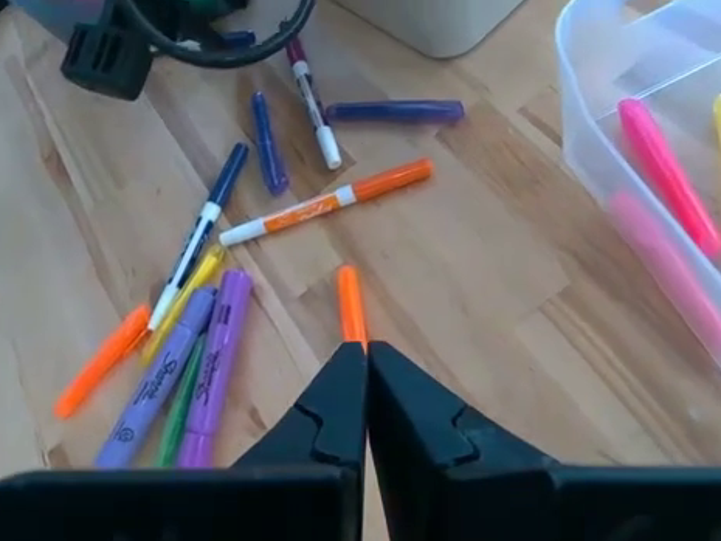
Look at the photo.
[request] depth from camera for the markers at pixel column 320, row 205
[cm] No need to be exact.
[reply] 30
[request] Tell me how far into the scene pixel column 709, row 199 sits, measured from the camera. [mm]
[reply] 253
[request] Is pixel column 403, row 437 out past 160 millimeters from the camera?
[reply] No
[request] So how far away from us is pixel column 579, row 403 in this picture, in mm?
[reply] 234
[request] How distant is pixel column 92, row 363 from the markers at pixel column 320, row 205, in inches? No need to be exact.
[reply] 7
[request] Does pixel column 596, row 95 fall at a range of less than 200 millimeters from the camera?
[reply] No
